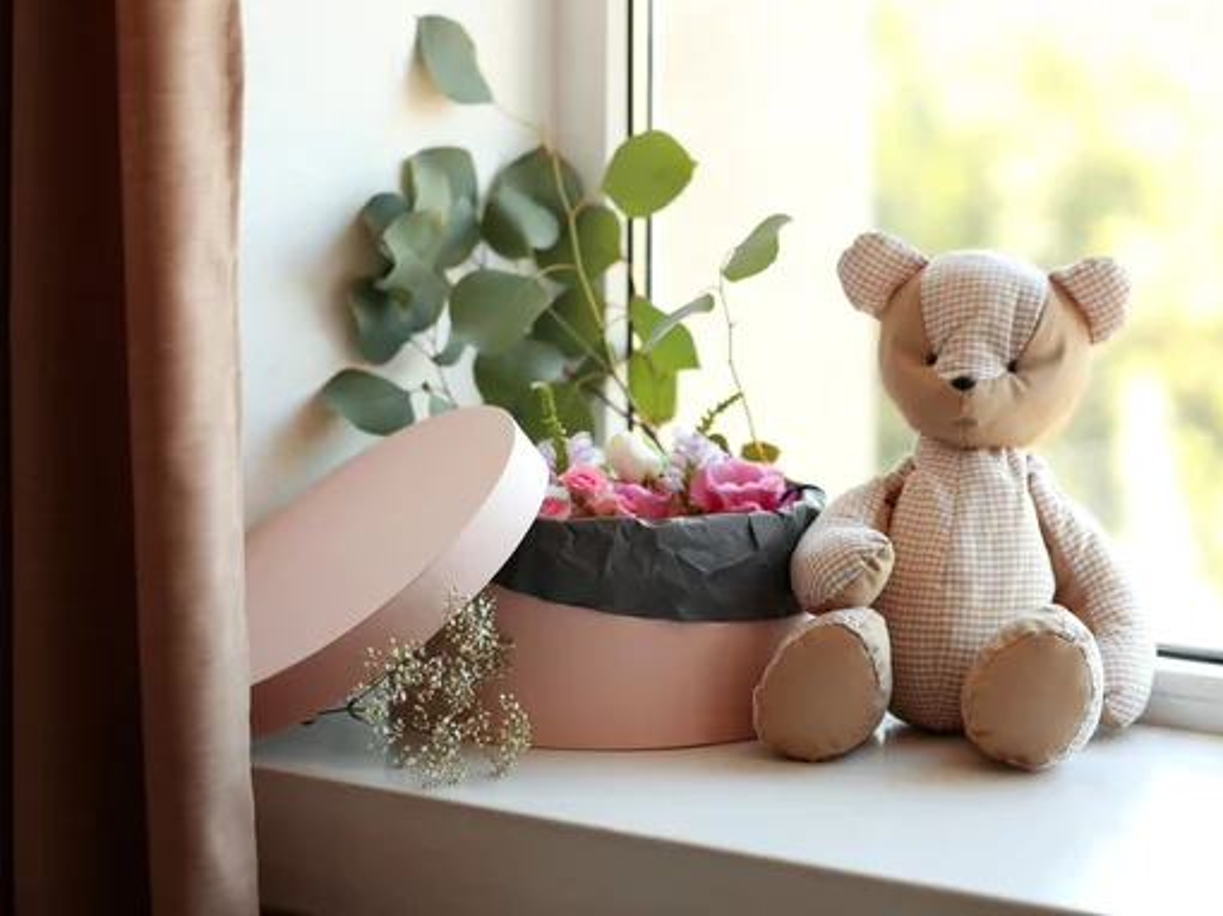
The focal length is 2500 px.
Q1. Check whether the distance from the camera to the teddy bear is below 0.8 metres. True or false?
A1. false

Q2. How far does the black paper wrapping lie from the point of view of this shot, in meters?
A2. In this image, the depth of the black paper wrapping is roughly 1.34 metres.

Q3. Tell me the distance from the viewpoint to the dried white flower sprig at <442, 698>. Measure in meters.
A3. Measured from the camera, the dried white flower sprig at <442, 698> is 1.36 metres away.

